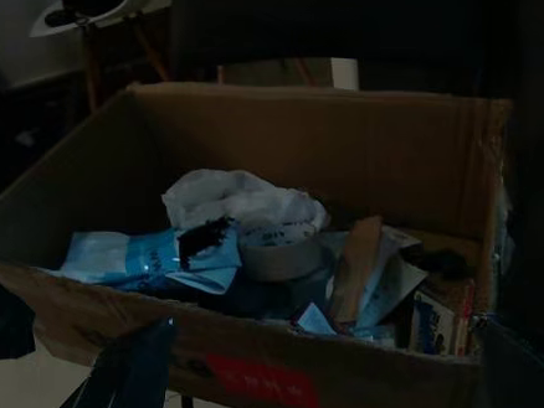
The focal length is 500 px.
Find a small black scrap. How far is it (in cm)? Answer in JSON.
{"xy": [206, 236], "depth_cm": 50.3}
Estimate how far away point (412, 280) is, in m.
0.553
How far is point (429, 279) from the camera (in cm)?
57.9
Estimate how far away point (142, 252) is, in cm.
54.2
